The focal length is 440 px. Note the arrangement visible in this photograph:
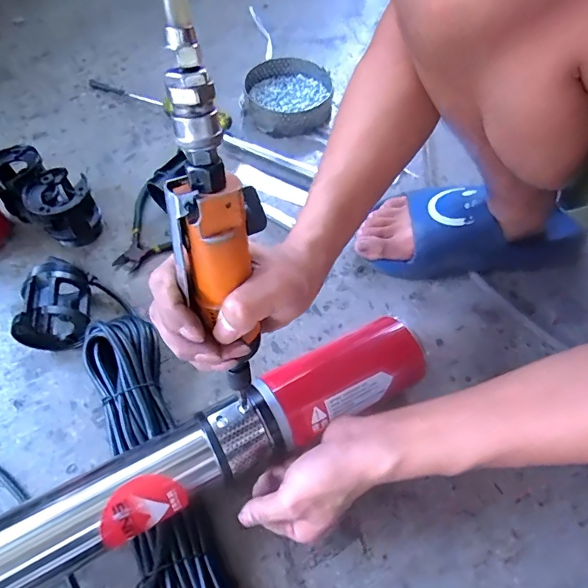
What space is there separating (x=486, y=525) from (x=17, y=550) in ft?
1.299

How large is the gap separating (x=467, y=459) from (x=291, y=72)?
2.187ft

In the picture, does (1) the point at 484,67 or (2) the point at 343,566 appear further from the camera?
(2) the point at 343,566

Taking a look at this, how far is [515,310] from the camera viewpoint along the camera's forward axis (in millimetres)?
535

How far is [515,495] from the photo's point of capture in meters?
0.423

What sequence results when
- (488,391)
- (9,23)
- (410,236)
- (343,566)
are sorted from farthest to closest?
1. (9,23)
2. (410,236)
3. (343,566)
4. (488,391)

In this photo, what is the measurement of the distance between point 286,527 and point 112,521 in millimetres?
132

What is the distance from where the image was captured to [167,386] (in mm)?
471

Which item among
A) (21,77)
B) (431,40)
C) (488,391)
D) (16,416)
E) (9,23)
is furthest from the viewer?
(9,23)

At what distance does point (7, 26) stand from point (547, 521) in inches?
44.95

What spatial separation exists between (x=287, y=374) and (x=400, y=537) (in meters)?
0.184

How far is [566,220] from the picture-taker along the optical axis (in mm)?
549

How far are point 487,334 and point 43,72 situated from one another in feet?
2.692

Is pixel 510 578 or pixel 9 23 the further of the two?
pixel 9 23

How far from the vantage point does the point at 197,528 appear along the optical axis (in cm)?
38.5

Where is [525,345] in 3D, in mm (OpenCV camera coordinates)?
(270, 60, 509)

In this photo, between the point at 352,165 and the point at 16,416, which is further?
the point at 16,416

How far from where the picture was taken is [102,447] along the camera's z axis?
1.442 ft

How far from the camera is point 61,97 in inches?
28.25

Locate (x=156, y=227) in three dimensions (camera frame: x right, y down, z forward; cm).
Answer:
(-18.4, -8.8, 58.4)

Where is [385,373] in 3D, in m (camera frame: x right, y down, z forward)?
(0.085, 0.074, 0.408)

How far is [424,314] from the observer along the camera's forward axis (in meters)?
0.528

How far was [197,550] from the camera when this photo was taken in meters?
0.372
